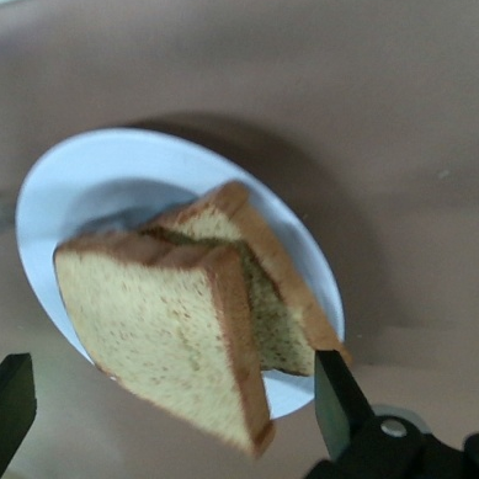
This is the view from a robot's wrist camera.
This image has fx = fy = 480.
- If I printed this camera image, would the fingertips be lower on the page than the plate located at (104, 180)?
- Yes
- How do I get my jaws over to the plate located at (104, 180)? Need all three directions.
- 0.046 m to the left, 0.050 m up, 0.110 m forward
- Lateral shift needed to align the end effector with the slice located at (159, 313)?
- 0.012 m to the left
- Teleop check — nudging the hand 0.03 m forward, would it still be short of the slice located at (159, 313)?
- Yes
